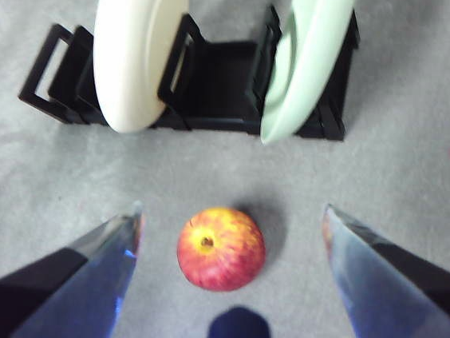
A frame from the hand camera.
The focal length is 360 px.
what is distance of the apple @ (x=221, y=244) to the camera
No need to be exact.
29 cm

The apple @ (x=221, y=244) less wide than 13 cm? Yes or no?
yes

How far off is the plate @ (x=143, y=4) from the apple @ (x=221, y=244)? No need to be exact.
20 cm

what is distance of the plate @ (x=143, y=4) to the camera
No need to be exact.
29 cm

